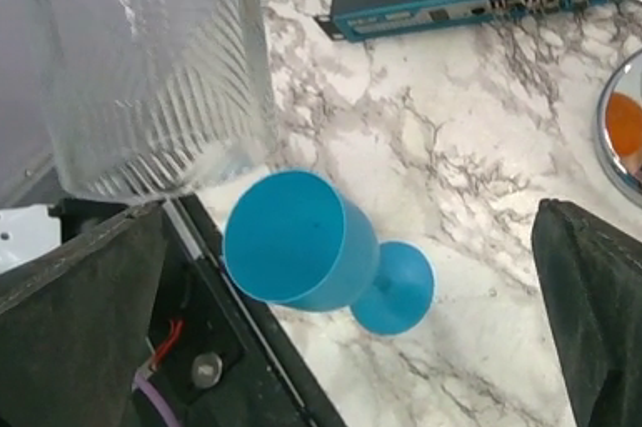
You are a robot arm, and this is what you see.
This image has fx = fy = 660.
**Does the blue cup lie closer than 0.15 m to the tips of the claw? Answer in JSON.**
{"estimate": false}

